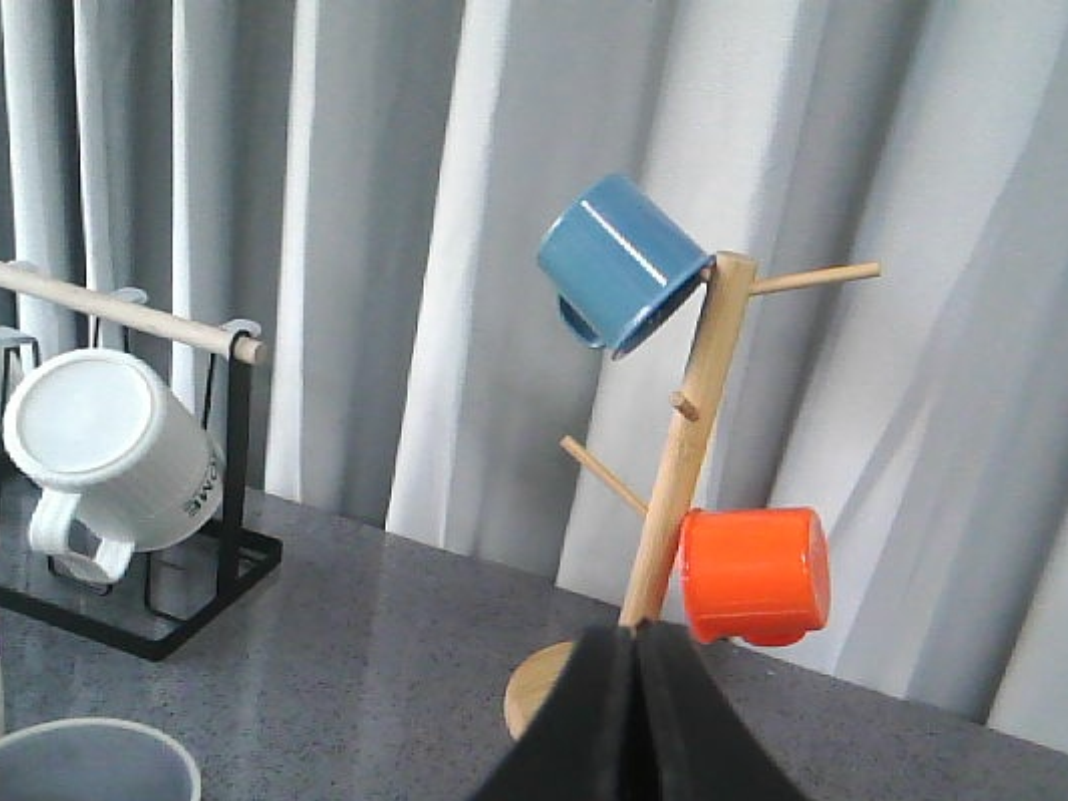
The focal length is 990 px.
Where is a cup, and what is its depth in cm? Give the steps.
Location: (121, 460)
Edges: (40, 366), (157, 548)
Span in the image = √((157 − 40)² + (548 − 366)²) = 216 px
Actual span ≈ 11.4 cm
Distance from the camera = focal length × actual span ÷ span in the image = 990 × 11.4 ÷ 216 = 52.2 cm
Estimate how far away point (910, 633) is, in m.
0.67
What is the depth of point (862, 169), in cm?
60.6
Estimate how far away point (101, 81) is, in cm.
65.6
